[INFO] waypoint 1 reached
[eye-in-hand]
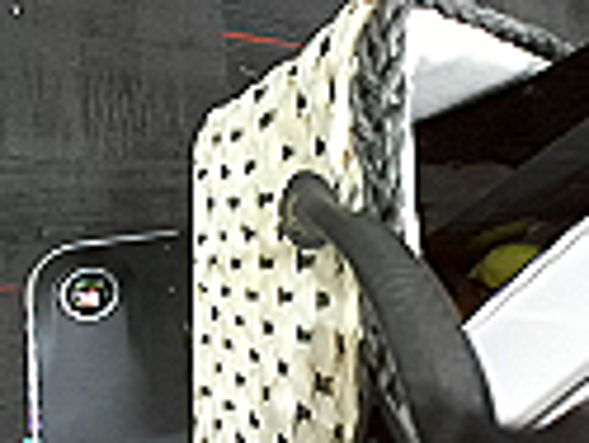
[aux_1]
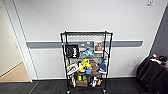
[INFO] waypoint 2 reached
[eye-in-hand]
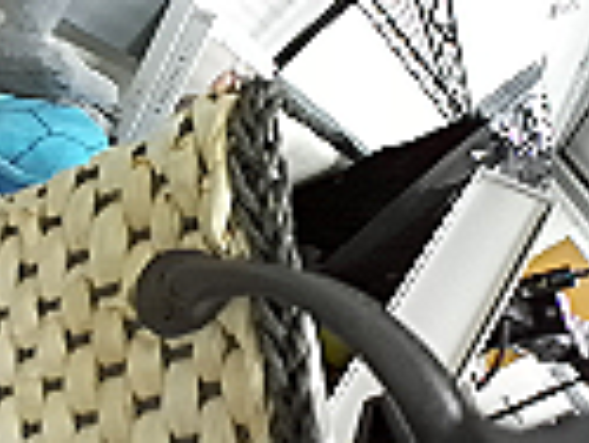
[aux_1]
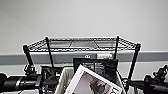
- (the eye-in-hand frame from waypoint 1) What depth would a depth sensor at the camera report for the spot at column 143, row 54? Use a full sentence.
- The range from the camera to the spot at column 143, row 54 is 778mm.
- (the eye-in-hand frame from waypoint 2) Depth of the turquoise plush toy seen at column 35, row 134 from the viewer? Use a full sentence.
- The distance between the camera and the turquoise plush toy seen at column 35, row 134 comes out to 427mm.
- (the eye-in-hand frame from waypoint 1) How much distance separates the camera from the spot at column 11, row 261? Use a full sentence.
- Looking through the camera, the spot at column 11, row 261 is about 653mm away.
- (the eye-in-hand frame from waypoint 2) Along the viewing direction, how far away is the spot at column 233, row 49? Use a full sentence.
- The distance between the camera and the spot at column 233, row 49 comes out to 557mm.
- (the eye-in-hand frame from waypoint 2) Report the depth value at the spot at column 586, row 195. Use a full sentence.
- The image puts the spot at column 586, row 195 at a depth of 3532mm.
